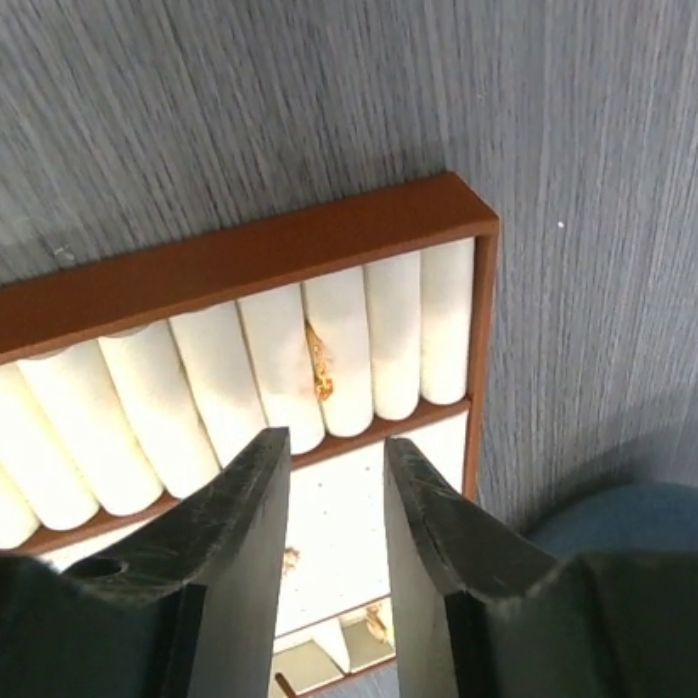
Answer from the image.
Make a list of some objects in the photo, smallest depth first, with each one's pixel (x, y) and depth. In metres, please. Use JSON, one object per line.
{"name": "white cylinder", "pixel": [73, 386], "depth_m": 0.138}
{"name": "white cylinder", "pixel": [145, 365], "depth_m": 0.141}
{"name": "white cylinder", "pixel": [213, 352], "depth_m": 0.146}
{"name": "white cylinder", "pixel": [272, 320], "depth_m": 0.146}
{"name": "white cylinder", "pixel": [333, 303], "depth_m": 0.149}
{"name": "white cylinder", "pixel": [393, 286], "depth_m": 0.152}
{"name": "white cylinder", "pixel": [447, 270], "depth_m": 0.154}
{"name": "white cylinder", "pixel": [328, 636], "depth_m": 0.276}

